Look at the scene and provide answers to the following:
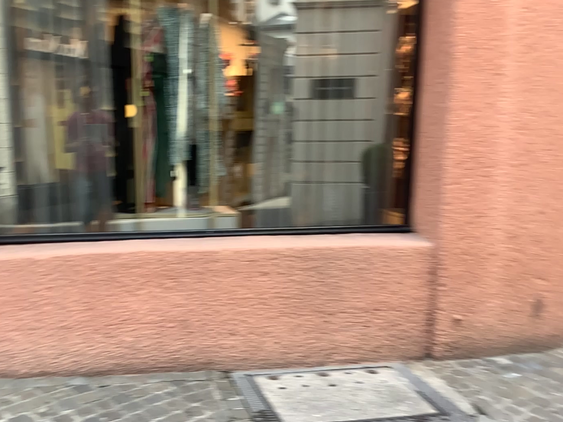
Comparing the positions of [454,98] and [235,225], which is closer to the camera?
[454,98]

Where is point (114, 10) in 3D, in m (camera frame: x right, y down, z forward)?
(-0.90, -1.08, 3.46)

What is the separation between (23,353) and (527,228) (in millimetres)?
2704

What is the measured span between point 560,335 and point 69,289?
283 centimetres

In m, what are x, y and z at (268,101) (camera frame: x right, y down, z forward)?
(-0.07, -0.61, 3.61)

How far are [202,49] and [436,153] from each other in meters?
1.43

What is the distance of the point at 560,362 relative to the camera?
142 inches

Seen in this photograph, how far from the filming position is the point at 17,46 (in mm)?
3201

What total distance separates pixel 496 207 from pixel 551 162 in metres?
0.40

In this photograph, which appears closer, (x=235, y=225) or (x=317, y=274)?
(x=317, y=274)

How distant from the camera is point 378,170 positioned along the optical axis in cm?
387

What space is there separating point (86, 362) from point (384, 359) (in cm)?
156

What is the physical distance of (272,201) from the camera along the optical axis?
3697 mm

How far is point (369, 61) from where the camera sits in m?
3.77

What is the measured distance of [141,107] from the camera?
3.63 meters

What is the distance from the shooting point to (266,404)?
2850 millimetres

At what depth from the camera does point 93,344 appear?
10.0ft

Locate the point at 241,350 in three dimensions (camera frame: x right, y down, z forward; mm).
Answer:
(-202, 711, 3264)

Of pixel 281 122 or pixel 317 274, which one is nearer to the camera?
pixel 317 274

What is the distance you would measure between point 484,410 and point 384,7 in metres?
2.25

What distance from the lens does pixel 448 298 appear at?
11.6 feet
